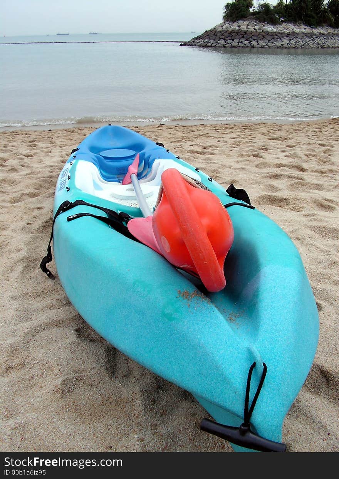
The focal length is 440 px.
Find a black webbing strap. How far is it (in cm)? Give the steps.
Position in the image: (109, 221)
Opposite edges: (39, 264), (126, 213)
Size in the image = sqrt((126 - 39)**2 + (264 - 213)**2) = 101 px
True size ~ 43.0 cm
Distance = focal length * true size / size in the image = 440 * 43.0 / 101 = 187.3 cm
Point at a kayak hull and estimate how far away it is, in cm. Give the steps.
Position in the image: (183, 305)
Opposite edges: (58, 188), (300, 387)
Size in the image = sqrt((300 - 58)**2 + (387 - 188)**2) = 313 px
True size ~ 97.1 cm
Distance = focal length * true size / size in the image = 440 * 97.1 / 313 = 136.5 cm
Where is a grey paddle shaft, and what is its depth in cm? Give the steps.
Position in the image: (140, 197)
Opposite edges: (131, 173), (147, 216)
Size in the image = sqrt((147 - 131)**2 + (216 - 173)**2) = 46 px
True size ~ 22.7 cm
Distance = focal length * true size / size in the image = 440 * 22.7 / 46 = 217.1 cm
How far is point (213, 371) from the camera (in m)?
1.213
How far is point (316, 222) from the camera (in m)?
2.347
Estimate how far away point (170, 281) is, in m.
1.381
